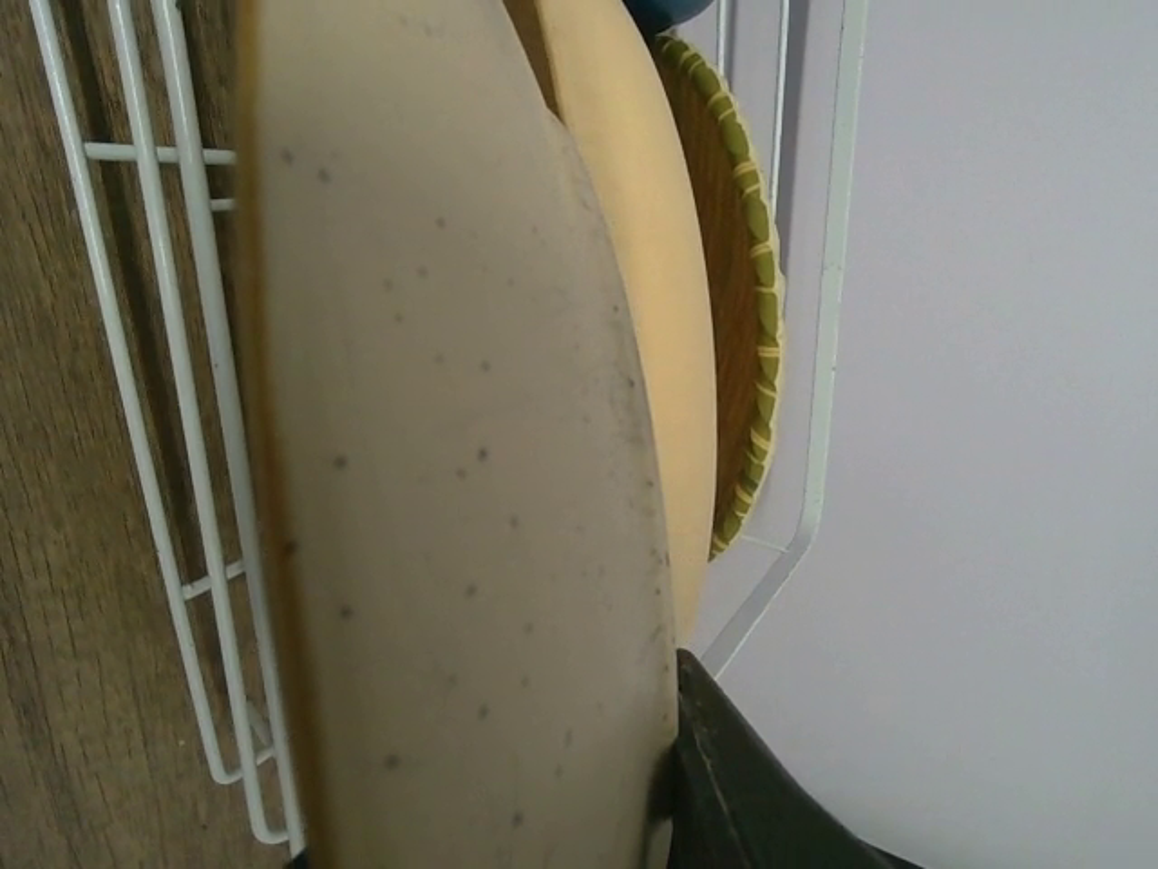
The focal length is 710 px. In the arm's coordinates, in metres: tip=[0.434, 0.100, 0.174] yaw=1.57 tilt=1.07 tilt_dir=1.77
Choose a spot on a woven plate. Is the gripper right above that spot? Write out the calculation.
Woven plate: pixel (742, 245)
Going straight down, the gripper lands at: (28, 493)
Error right in the picture ≈ 0.105 m
Error up in the picture ≈ 0.058 m
Picture right, in the arm's axes = (cos(yaw), sin(yaw)) = (cos(1.57), sin(1.57)) = (0.001, 1.000)
Picture up, in the arm's axes = (-sin(yaw), cos(yaw)) = (-1.000, 0.001)
Move = error right × picture right + error up × picture up = 0.105 × (0.001, 1.000) + 0.058 × (-1.000, 0.001) = (-0.058, 0.105) m
New position = tip + move = (0.434, 0.100) + (-0.058, 0.105) = (0.376, 0.205) m
Distance to move = √((-0.058)² + 0.105²) = 0.120 m
Lined up (within 0.02 m)? 0.120 ≥ 0.02, so no
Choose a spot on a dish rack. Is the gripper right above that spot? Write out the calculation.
Dish rack: pixel (256, 716)
Going straight down, the gripper lands at: (28, 493)
Error right in the picture ≈ 0.047 m
Error up in the picture ≈ -0.091 m
Picture right, in the arm's axes = (cos(yaw), sin(yaw)) = (cos(1.57), sin(1.57)) = (0.001, 1.000)
Picture up, in the arm's axes = (-sin(yaw), cos(yaw)) = (-1.000, 0.001)
Move = error right × picture right + error up × picture up = 0.047 × (0.001, 1.000) + (-0.091) × (-1.000, 0.001) = (0.091, 0.047) m
New position = tip + move = (0.434, 0.100) + (0.091, 0.047) = (0.525, 0.147) m
Distance to move = √(0.091² + 0.047²) = 0.102 m
Lined up (within 0.02 m)? 0.102 ≥ 0.02, so no
